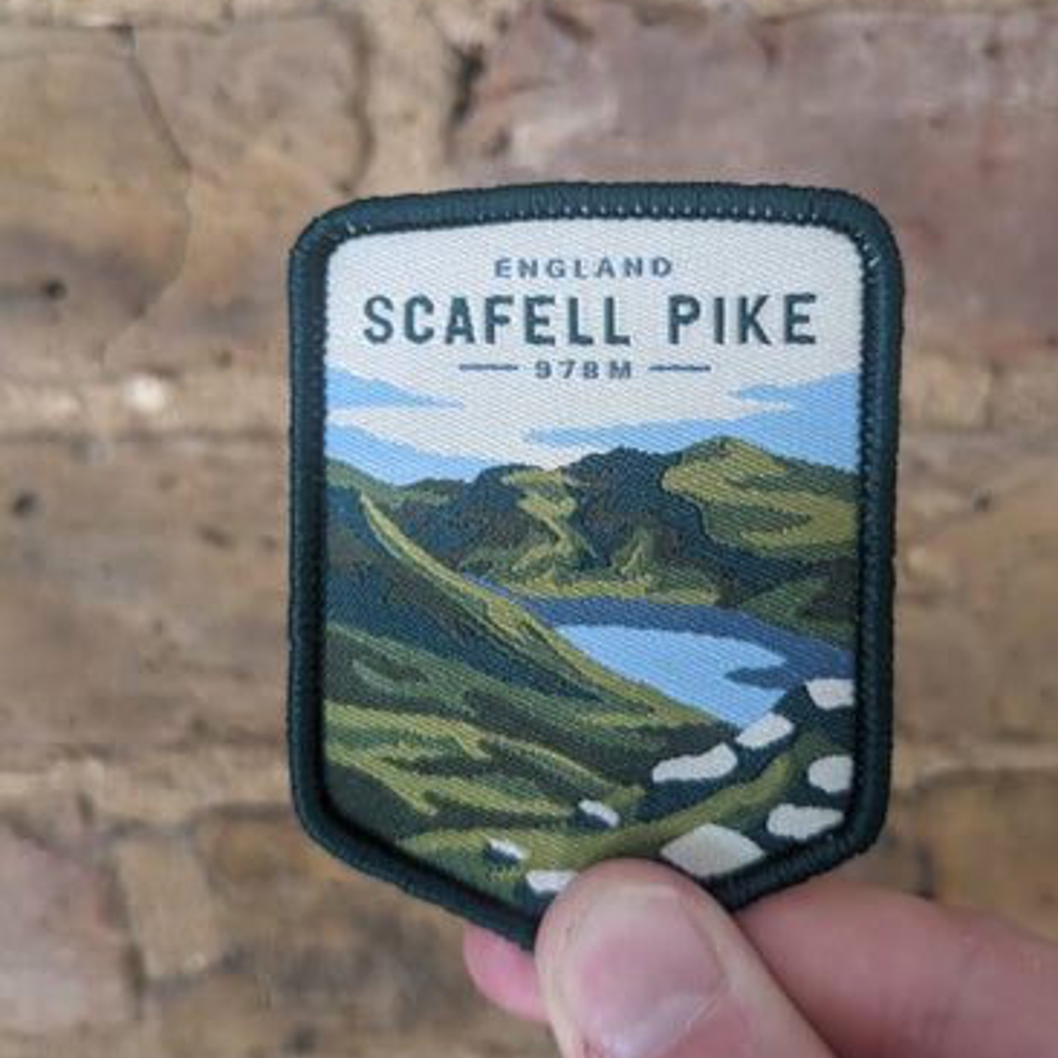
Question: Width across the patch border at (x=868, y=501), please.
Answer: Approx. 6.3cm

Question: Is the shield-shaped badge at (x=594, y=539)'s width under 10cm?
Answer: Yes

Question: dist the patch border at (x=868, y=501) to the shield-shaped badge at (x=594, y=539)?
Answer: Approx. 2.8cm

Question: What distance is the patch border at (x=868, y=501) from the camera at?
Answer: Approx. 17.9cm

